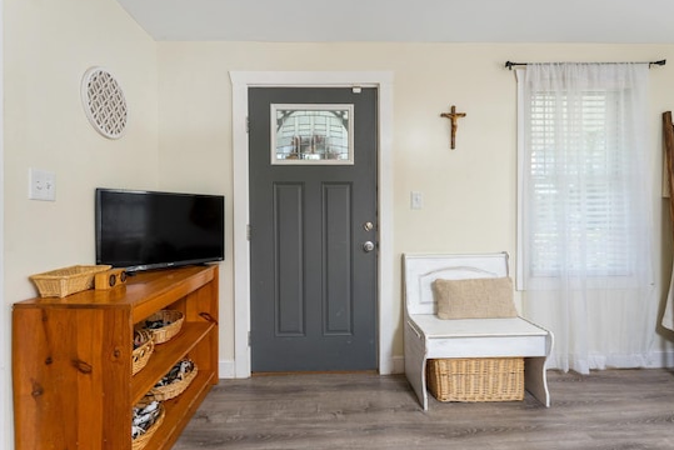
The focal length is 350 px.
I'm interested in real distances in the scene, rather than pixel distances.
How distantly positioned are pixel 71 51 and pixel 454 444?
2510 mm

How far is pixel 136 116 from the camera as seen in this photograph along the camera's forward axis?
81.8 inches

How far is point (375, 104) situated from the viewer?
2.40 metres

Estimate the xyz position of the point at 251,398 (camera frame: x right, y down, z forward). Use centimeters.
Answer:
(-51, 104, 209)

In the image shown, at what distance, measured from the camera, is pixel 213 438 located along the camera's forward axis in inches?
67.5

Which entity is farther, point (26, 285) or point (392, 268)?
point (392, 268)

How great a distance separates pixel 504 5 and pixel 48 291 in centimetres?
259

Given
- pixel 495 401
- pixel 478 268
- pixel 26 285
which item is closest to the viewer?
pixel 26 285

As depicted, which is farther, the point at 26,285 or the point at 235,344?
the point at 235,344

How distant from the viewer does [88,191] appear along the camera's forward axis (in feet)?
5.34

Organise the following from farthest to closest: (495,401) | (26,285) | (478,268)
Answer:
(478,268) > (495,401) > (26,285)

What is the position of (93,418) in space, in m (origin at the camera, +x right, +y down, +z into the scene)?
(-0.85, 0.68, 1.20)

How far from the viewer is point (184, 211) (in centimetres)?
203

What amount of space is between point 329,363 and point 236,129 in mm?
1694

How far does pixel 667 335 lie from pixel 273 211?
9.39 ft

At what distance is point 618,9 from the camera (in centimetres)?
207

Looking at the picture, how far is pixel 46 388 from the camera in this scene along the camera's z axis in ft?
3.96

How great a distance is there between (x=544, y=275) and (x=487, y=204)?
611 millimetres

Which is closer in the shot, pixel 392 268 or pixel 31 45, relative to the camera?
pixel 31 45

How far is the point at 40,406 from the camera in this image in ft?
3.97

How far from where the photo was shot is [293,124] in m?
2.37

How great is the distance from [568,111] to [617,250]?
3.23 ft

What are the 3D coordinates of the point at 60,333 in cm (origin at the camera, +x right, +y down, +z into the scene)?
(-97, 38, 121)
